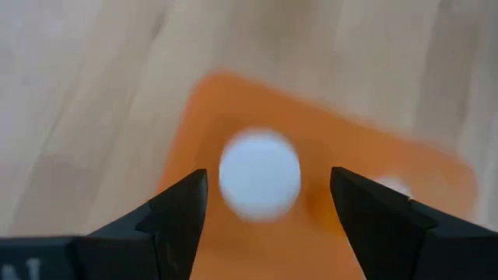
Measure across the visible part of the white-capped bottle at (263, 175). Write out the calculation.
Real span ≈ 4.0 cm
Edge pixels: (220, 178), (300, 174)
Apparent span = √((300 - 220)² + (178 - 174)²) = 80 px
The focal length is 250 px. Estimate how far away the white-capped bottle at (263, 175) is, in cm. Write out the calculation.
Distance = focal length × real span / apparent span = 250 × 4.0 / 80 = 12.5 cm
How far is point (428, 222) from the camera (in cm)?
6.3
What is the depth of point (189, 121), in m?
0.195
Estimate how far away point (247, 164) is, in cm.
12.6
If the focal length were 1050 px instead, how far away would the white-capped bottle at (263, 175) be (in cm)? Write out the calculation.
Distance = focal length × real span / apparent span = 1050 × 4.0 / 80 = 52.5 cm
